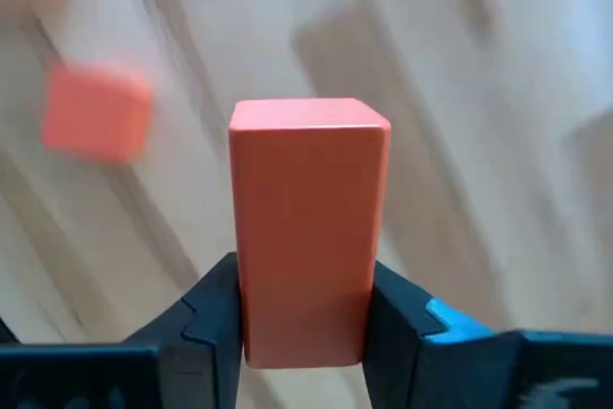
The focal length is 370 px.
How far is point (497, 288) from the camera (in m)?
0.192
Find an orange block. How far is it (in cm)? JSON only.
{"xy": [310, 143], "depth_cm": 6.6}
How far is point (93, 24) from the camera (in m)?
0.153
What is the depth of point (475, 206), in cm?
18.2
